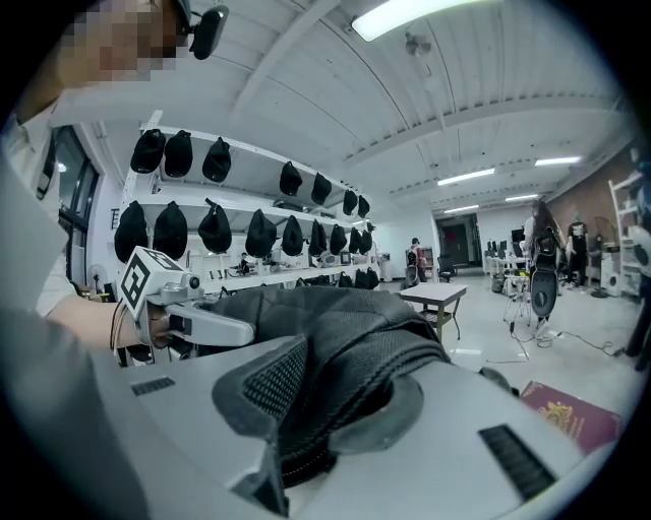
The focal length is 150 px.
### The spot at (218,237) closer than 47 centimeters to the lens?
no

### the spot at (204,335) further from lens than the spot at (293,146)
no

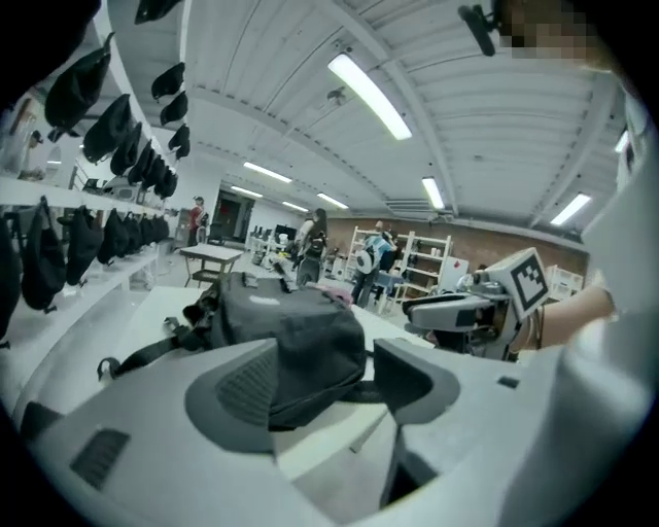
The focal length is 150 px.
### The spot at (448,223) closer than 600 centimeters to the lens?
yes

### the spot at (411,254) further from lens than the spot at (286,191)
no

